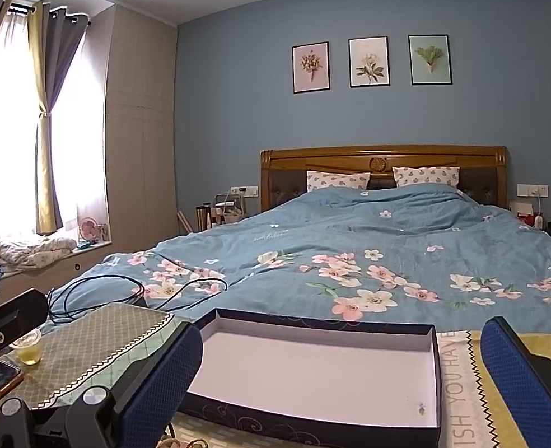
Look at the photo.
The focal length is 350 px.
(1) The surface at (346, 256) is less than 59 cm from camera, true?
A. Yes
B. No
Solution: B. No
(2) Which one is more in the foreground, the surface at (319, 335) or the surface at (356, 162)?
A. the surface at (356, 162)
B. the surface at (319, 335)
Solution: B. the surface at (319, 335)
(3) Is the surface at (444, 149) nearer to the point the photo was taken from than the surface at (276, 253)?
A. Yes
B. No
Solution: B. No
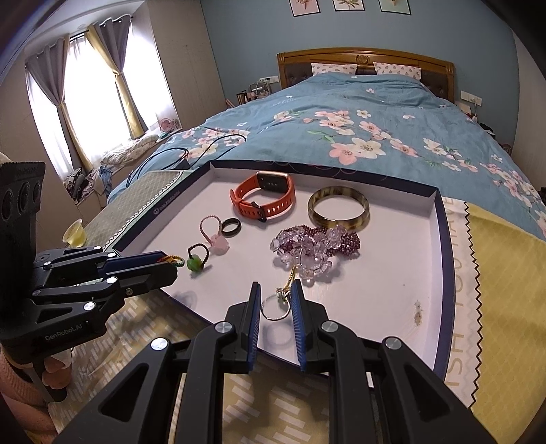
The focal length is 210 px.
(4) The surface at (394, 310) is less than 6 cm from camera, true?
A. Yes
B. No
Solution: B. No
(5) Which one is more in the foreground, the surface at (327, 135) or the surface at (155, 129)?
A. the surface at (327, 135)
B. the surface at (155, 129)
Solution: A. the surface at (327, 135)
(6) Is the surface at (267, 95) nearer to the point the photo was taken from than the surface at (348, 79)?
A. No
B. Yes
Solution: A. No
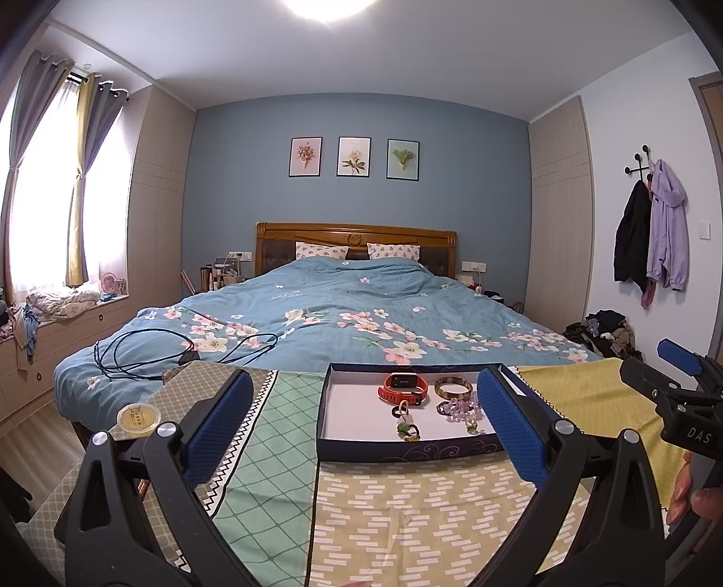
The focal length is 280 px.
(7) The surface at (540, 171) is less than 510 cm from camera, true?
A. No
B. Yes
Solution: B. Yes
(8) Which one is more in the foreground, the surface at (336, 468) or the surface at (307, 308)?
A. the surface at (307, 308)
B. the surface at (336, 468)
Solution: B. the surface at (336, 468)
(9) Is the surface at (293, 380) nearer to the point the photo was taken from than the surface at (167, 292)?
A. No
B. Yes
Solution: B. Yes
